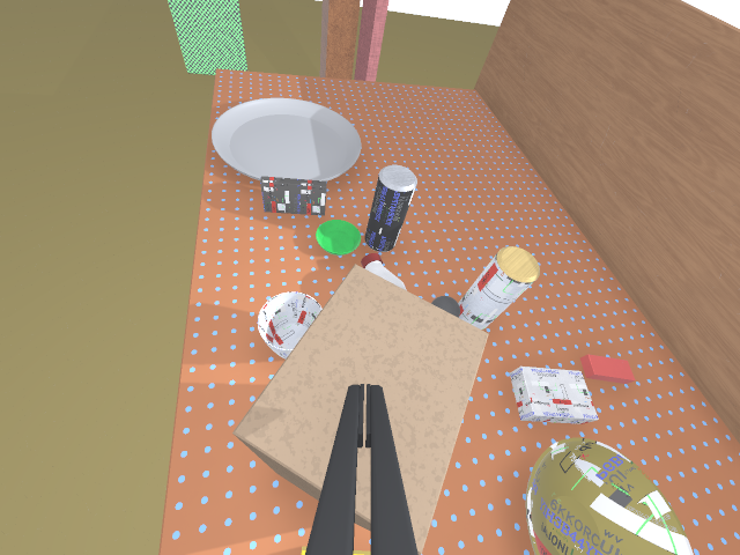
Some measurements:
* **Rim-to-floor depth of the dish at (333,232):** 1.5 centimeters
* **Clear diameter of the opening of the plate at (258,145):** 27.5 centimeters
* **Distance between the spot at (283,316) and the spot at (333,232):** 17.5 centimeters
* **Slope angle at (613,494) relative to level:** 43°
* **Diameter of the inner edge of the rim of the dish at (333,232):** 6.8 centimeters
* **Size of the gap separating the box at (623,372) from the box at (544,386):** 3.1 centimeters
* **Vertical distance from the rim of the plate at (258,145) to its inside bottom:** 2.1 centimeters
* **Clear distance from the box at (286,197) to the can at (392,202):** 7.9 centimeters
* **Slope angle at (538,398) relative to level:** 0°
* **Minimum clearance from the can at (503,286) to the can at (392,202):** 13.5 centimeters
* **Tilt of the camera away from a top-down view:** 36°
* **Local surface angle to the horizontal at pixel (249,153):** 0°
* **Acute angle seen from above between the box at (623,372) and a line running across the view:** 5°
